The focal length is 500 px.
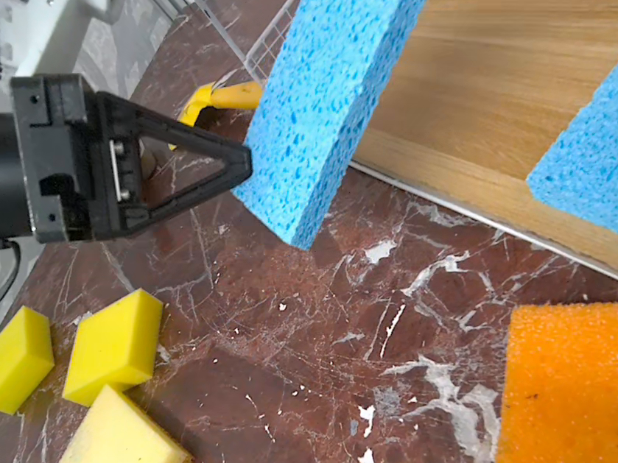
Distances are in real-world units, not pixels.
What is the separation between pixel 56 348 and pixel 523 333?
48.1 cm

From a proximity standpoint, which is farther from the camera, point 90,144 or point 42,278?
point 42,278

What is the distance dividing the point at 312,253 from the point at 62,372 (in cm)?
30.3

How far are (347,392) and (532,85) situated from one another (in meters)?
0.195

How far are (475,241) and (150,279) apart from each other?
315 millimetres

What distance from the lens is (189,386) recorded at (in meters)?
0.361

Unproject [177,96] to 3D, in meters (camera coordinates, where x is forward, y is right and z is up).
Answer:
(0.665, -0.165, 0.153)

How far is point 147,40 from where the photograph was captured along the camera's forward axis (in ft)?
2.845

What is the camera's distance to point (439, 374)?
25.0cm

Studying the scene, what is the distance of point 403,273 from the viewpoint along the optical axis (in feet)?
0.983

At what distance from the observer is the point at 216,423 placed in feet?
1.069

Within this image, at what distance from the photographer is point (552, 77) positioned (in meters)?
0.291

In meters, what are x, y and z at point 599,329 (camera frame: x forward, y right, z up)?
(0.200, 0.120, -0.038)

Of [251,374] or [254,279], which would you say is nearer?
[251,374]

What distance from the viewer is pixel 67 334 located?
52.3 centimetres

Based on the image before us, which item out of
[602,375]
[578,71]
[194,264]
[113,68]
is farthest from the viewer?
[113,68]

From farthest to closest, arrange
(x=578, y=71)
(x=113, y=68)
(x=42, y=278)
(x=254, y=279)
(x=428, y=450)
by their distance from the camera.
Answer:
(x=113, y=68) > (x=42, y=278) > (x=254, y=279) > (x=578, y=71) > (x=428, y=450)

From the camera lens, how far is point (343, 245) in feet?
1.125

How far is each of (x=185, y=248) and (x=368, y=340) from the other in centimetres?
23.7

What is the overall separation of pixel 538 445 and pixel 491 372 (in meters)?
0.050

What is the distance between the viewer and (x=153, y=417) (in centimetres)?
36.7

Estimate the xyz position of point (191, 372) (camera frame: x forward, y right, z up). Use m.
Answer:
(0.368, -0.089, -0.102)

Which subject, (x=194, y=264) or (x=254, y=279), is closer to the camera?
(x=254, y=279)
